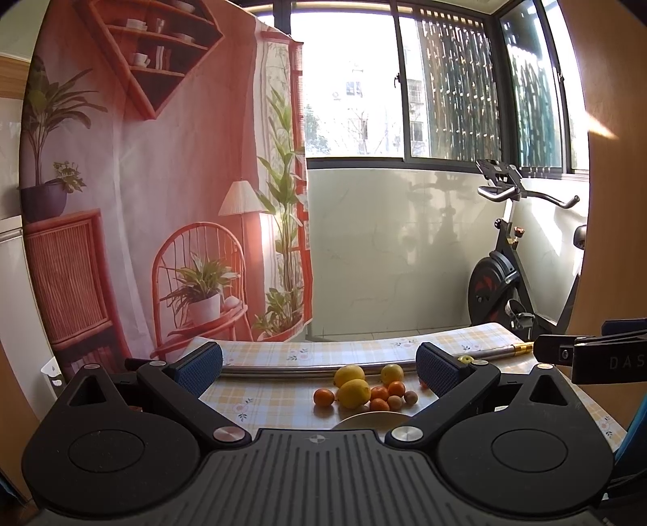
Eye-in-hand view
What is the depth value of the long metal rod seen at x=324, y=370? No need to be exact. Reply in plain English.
From the viewpoint of this photo, the long metal rod seen at x=324, y=370 is 0.63 metres away.
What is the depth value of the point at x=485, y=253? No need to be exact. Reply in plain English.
From the viewpoint of this photo, the point at x=485, y=253 is 1.71 metres away.
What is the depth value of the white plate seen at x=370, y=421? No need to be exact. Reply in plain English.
From the viewpoint of this photo, the white plate seen at x=370, y=421 is 0.48 metres away.
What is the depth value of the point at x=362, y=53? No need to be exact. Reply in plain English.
From the viewpoint of this photo, the point at x=362, y=53 is 1.50 metres away.
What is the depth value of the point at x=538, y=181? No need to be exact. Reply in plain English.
From the viewpoint of this photo, the point at x=538, y=181 is 1.24 metres away.
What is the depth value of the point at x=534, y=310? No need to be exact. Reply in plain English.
From the viewpoint of this photo, the point at x=534, y=310 is 1.05 metres away.
